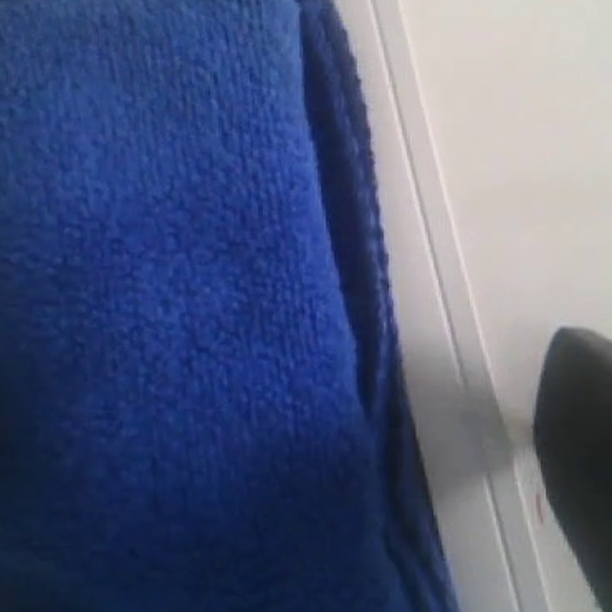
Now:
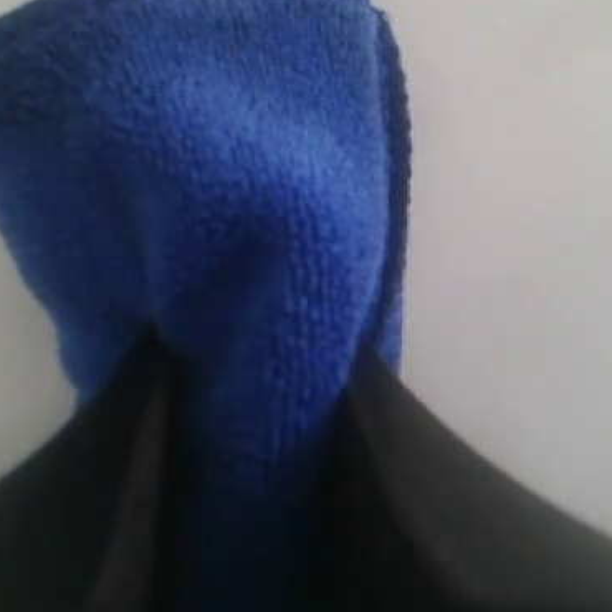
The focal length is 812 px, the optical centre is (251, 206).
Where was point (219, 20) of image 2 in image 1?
moved
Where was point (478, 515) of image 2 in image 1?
on the gripper
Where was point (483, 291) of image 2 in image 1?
out of view
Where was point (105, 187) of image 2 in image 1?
moved
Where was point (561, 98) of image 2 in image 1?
out of view
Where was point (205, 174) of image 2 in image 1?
moved
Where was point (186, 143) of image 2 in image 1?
moved
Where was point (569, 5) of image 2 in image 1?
out of view
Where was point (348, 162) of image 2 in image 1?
moved
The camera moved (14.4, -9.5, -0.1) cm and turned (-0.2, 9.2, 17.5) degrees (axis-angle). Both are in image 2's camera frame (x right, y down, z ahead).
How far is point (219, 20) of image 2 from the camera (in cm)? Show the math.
Match in image 1: it moved, so can't triangulate
Depth ≈ 10.3 cm
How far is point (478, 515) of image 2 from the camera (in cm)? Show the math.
Match in image 1: it moves with the camera, so can't triangulate
Depth ≈ 6.9 cm
